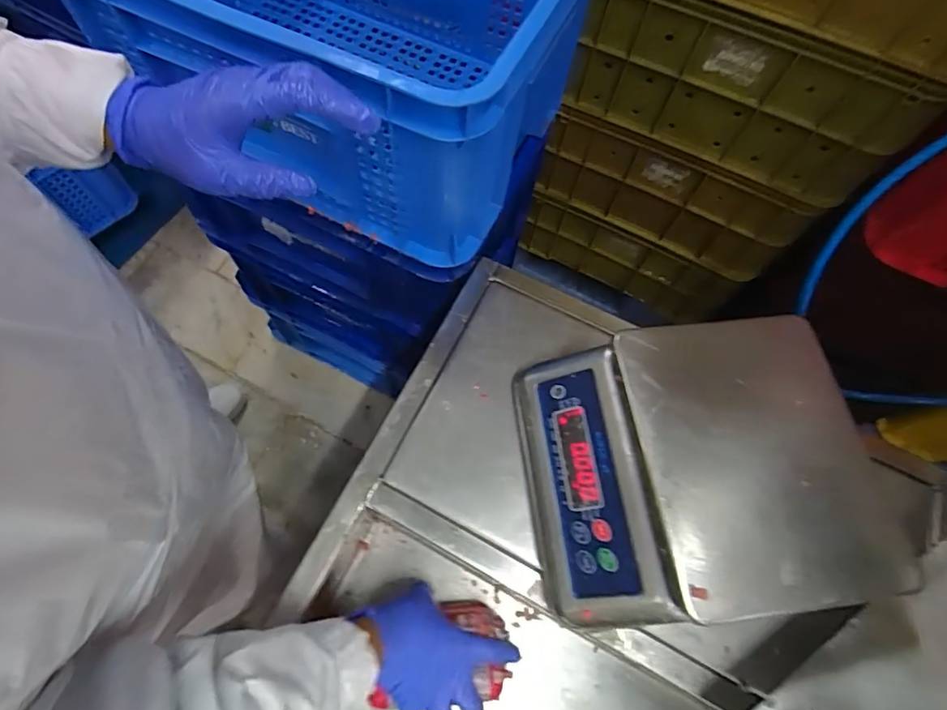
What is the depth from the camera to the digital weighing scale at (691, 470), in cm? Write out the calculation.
Edges: (534, 537), (908, 539)
Actual span across the line of sight ≈ 32.7 cm
Span in pixels = sqrt((908 - 534)^2 + (539 - 537)^2) = 374 px
Focal length ≈ 530 px
Distance = focal length * actual span / span in pixels = 530 * 32.7 / 374 = 46.3 cm
